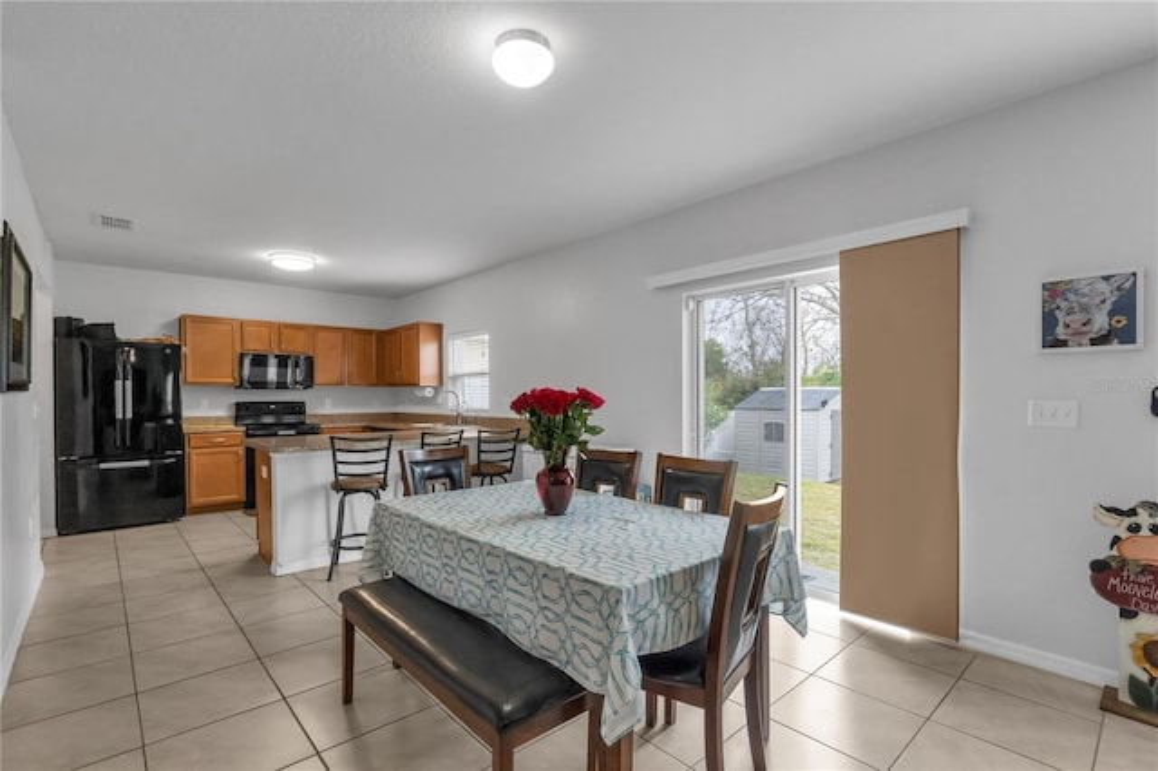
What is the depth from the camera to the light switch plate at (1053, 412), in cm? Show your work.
Opposite edges: (1027, 414), (1079, 414)
True size across the line of sight ~ 23.0 cm
Apparent size = 1079 - 1027 = 52 px
Focal length ~ 560 px
Depth = focal length * true size / apparent size = 560 * 23.0 / 52 = 247.7 cm
